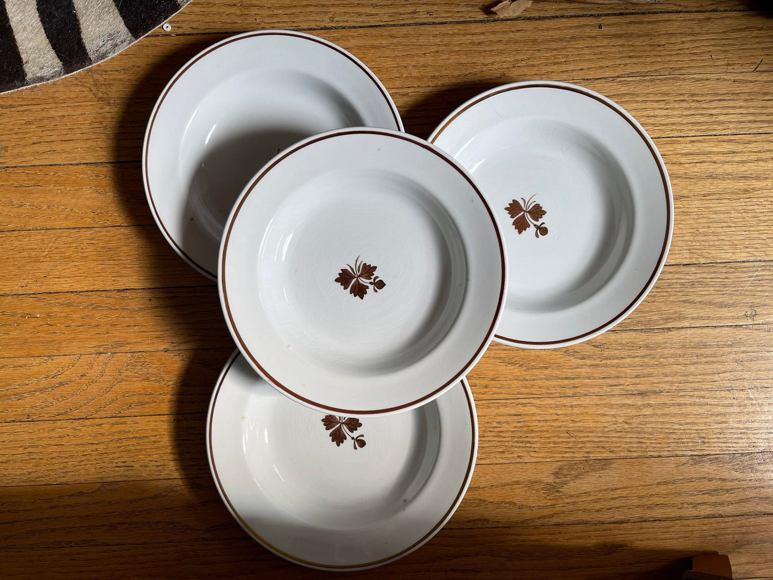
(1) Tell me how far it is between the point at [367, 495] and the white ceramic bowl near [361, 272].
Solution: 8.6 inches
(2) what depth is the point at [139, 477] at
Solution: 21.0 inches
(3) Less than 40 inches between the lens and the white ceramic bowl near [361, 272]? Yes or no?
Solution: yes
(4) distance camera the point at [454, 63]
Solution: 20.3 inches
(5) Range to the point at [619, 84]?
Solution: 20.6 inches
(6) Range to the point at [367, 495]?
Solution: 20.6 inches
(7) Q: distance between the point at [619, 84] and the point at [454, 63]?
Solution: 6.2 inches
